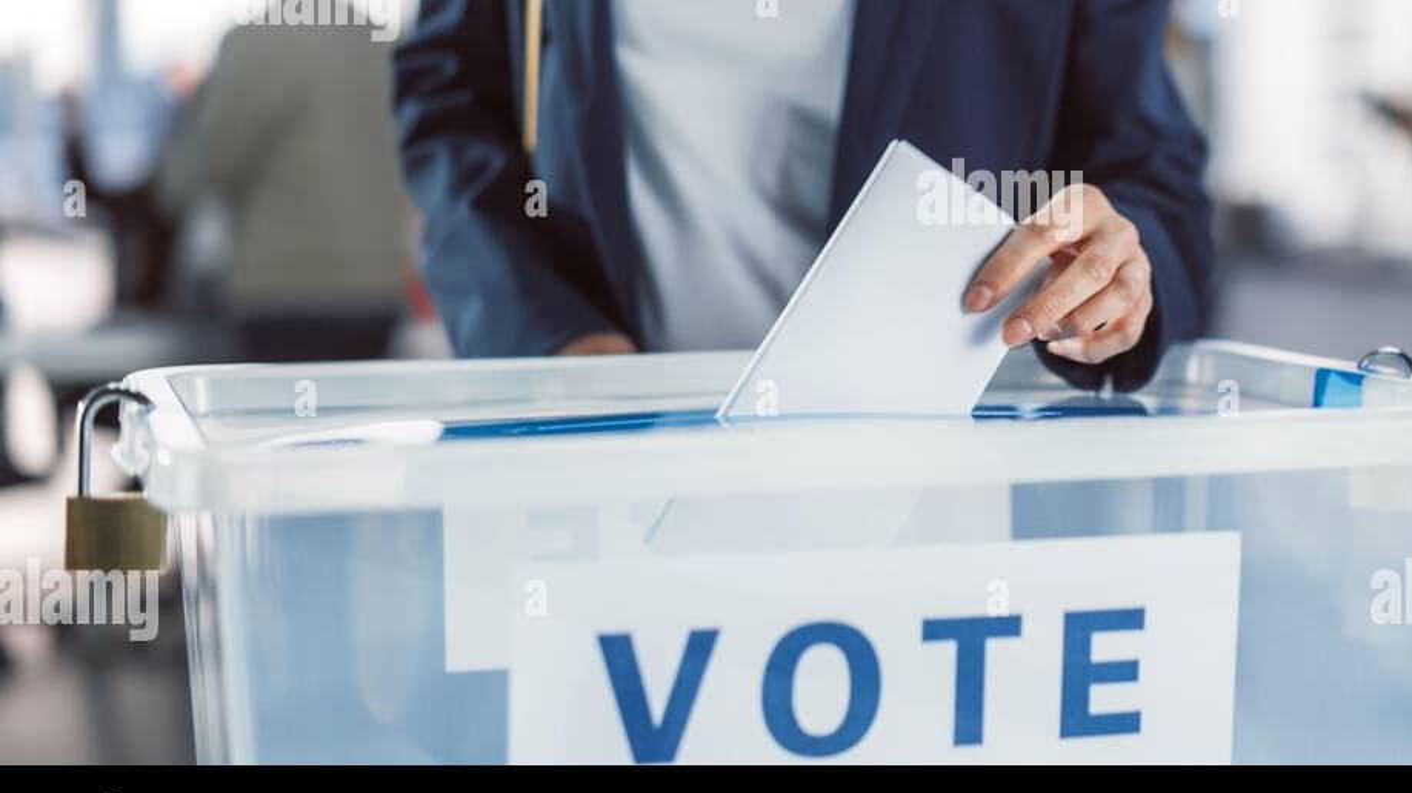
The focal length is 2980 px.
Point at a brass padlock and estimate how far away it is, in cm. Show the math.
Pixel: (108, 515)
Endpoints: (94, 388), (117, 569)
Span in the image = sqrt((117 - 94)^2 + (569 - 388)^2) = 182 px
Actual span: about 7.0 cm
Depth = focal length * actual span / span in the image = 2980 * 7.0 / 182 = 114.6 cm
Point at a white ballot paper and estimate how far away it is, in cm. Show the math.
Pixel: (886, 305)
Endpoints: (799, 414), (979, 194)
Span in the image = sqrt((979 - 799)^2 + (414 - 194)^2) = 284 px
Actual span: about 11.1 cm
Depth = focal length * actual span / span in the image = 2980 * 11.1 / 284 = 116.5 cm
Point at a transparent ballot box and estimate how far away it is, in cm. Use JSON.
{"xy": [828, 563], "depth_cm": 110.7}
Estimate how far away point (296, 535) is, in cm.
107.1
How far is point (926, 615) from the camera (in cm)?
111.9
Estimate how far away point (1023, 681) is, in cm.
113.3
